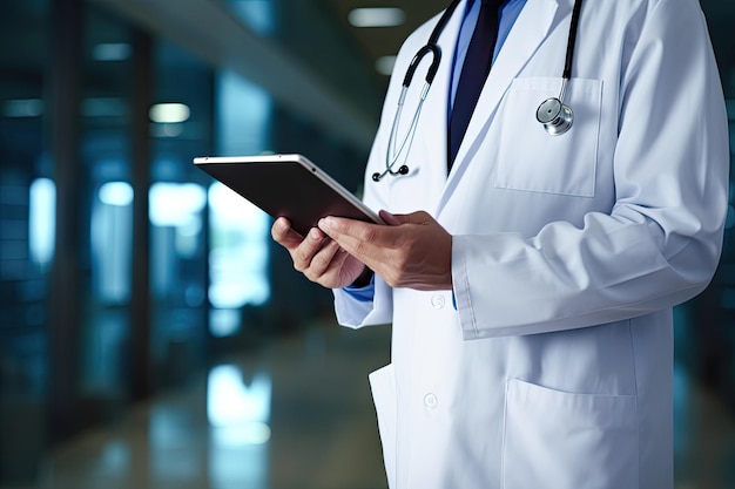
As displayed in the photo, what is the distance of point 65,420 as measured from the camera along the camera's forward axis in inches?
173

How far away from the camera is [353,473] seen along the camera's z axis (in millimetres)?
3463

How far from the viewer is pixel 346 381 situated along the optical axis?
226 inches

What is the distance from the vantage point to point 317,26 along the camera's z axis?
6.73 meters

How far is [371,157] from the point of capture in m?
1.58

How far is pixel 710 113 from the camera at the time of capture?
1049 mm

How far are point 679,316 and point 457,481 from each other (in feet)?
15.4

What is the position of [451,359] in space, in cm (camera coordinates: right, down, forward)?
(13, 18, 115)

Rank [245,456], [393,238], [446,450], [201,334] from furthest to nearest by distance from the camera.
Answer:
[201,334], [245,456], [446,450], [393,238]

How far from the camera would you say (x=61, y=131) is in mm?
4387

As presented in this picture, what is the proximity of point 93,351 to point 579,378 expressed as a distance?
4255 millimetres

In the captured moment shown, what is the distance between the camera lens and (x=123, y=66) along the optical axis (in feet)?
17.3

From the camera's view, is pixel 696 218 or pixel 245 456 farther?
pixel 245 456

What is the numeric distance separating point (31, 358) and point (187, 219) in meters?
2.46

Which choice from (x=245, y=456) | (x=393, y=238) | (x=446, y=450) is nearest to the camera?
(x=393, y=238)

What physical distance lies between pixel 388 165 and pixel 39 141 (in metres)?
3.28

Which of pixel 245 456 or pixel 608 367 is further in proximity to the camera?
pixel 245 456

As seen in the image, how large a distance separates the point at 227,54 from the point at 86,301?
9.06ft

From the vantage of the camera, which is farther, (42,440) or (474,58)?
(42,440)

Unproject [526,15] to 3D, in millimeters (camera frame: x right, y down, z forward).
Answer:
(260, -374, 1229)

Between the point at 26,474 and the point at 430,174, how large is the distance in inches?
119

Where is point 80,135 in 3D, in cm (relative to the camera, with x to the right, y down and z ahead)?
(-174, -66, 455)

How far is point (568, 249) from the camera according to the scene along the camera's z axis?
1.00 m
